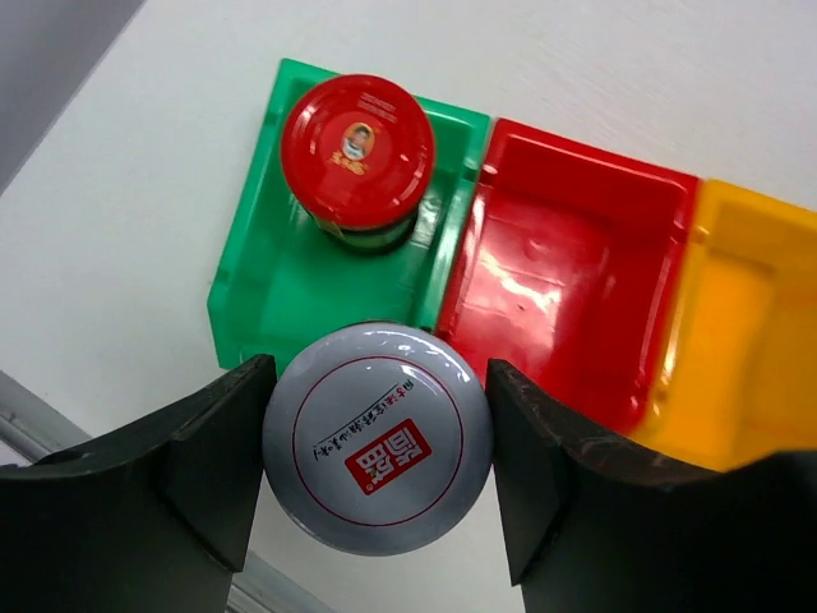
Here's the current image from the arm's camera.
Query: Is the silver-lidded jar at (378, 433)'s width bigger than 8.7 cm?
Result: Nope.
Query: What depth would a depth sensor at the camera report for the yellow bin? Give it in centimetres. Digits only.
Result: 34.5
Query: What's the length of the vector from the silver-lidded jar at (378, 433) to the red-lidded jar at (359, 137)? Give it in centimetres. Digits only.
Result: 13.4
